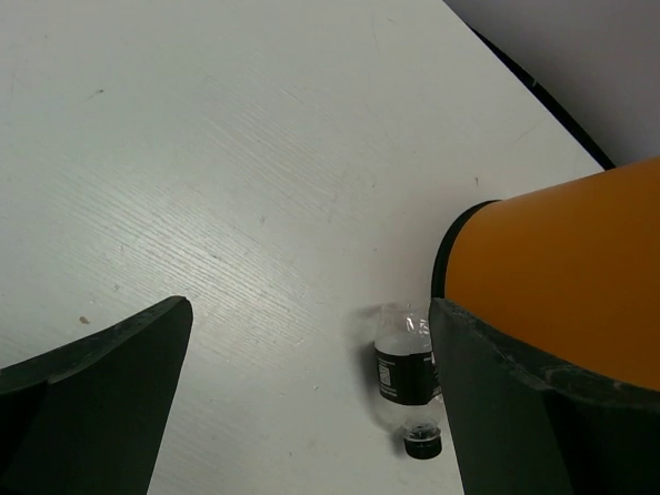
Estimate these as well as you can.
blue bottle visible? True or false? false
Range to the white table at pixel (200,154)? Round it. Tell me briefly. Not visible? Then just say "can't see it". The depth of the white table at pixel (200,154) is 35 cm.
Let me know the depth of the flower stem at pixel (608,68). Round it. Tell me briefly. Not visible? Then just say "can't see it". can't see it
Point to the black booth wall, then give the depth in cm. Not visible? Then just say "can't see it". can't see it
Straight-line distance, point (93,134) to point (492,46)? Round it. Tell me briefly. The segment joining point (93,134) and point (492,46) has a length of 49 cm.
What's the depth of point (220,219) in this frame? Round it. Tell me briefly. The distance between the lens and point (220,219) is 35 cm.
